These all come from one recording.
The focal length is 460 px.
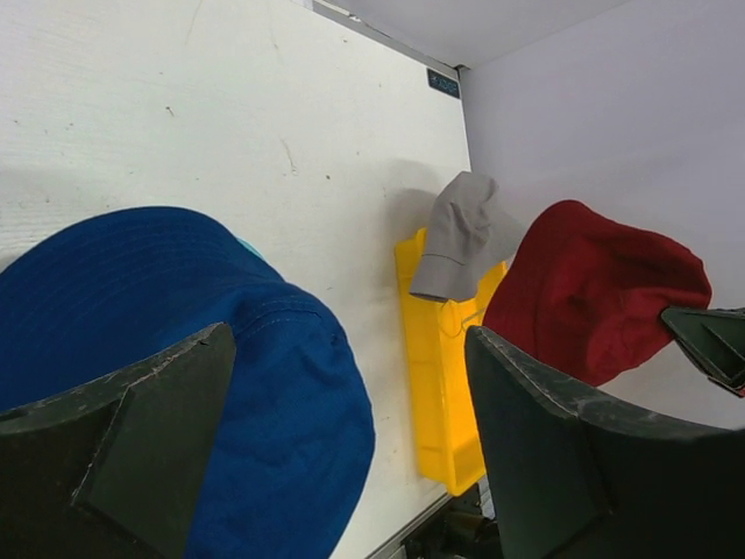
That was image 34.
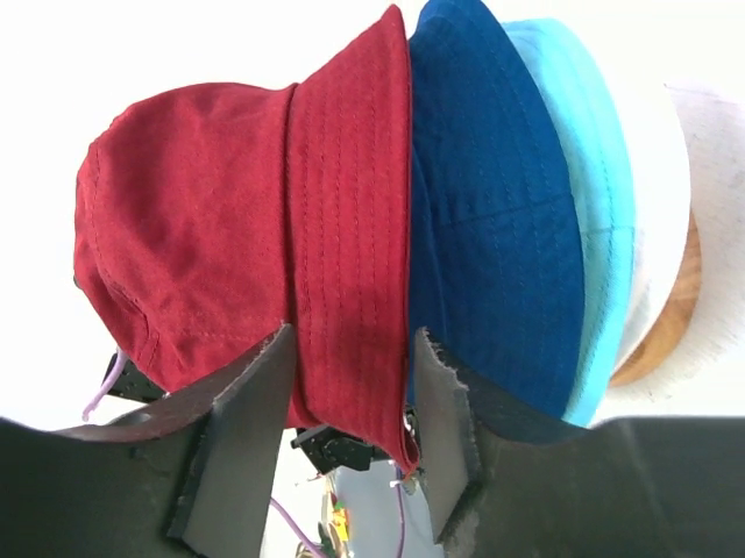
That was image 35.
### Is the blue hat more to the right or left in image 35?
right

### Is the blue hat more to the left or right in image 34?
left

